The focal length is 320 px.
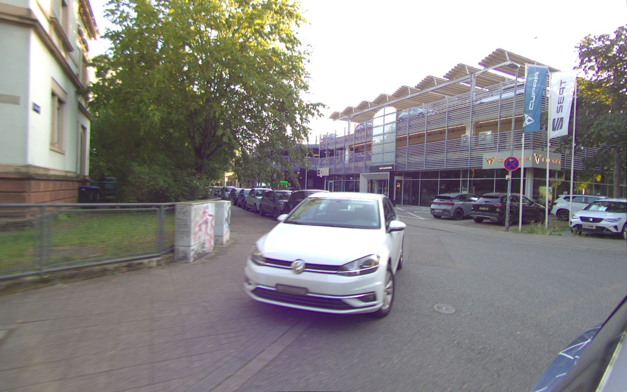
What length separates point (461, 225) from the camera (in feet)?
51.4

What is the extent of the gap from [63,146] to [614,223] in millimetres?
20101

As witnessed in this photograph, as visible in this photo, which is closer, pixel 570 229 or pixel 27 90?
pixel 27 90

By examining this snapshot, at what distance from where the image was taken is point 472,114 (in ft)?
76.2

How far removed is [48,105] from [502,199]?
18.9 m

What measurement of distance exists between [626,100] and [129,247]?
21.9 m

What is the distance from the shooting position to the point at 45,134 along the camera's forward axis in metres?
8.95

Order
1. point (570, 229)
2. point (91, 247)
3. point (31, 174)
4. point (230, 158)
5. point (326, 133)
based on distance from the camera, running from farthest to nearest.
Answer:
point (326, 133) > point (230, 158) > point (570, 229) > point (31, 174) > point (91, 247)

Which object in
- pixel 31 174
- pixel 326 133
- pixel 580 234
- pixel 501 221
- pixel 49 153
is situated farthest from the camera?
pixel 326 133

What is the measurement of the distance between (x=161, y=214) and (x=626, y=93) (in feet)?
68.4

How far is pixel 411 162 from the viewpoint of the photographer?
28.5 meters

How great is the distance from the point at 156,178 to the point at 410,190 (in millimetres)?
23394

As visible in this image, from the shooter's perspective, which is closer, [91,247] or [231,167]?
[91,247]

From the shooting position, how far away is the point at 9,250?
5.21 m

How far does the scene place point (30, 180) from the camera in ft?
25.3

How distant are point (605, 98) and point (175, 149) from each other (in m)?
23.0

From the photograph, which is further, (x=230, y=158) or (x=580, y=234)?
(x=230, y=158)

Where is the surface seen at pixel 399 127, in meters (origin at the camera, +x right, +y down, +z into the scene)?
(8.34, -5.78, 30.08)

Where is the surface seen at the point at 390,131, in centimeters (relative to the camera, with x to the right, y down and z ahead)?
(767, -555, 3059)

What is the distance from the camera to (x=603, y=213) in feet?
41.2

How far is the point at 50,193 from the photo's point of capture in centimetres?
926

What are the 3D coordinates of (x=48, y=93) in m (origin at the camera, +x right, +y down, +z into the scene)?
(-7.34, -2.67, 9.12)

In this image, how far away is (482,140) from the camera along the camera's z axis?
23.0 metres
